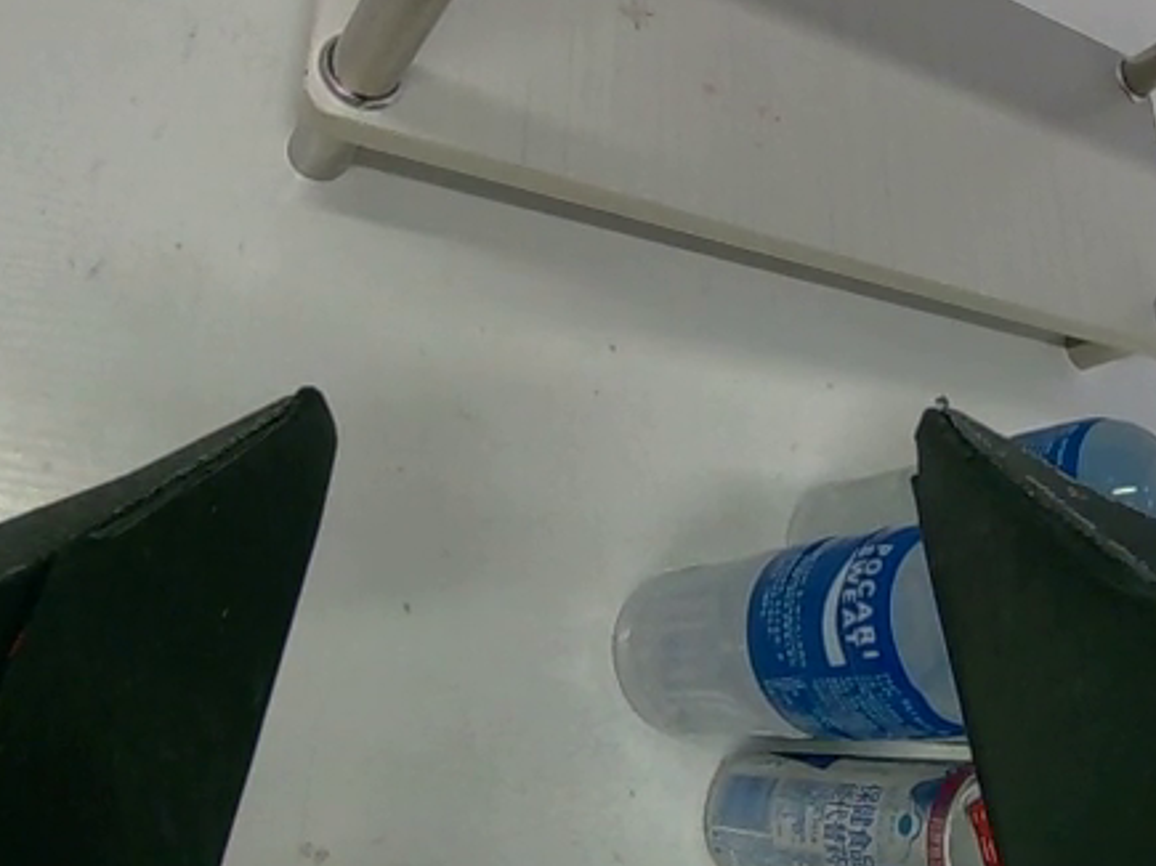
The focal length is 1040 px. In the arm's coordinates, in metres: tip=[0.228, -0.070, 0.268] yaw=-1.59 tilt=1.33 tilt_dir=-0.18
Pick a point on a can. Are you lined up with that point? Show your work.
Can: pixel (880, 838)
Where the gripper would land, going straight down: (248, 604)
Gap right in the image: about 0.185 m
Gap up in the image: about -0.070 m
Image right, in the arm's axes = (cos(yaw), sin(yaw)) = (cos(-1.59), sin(-1.59)) = (-0.019, -1.000)
Image up, in the arm's axes = (-sin(yaw), cos(yaw)) = (1.000, -0.019)
Move = gap right * image right + gap up * image up = 0.185 * (-0.019, -1.000) + (-0.070) * (1.000, -0.019) = (-0.074, -0.184) m
New position = tip + move = (0.228, -0.070) + (-0.074, -0.184) = (0.154, -0.254) m
Length of the move = sqrt((-0.074)^2 + (-0.184)^2) = 0.198 m
Lined up (within 0.02 m)? 0.198 >= 0.02, so no
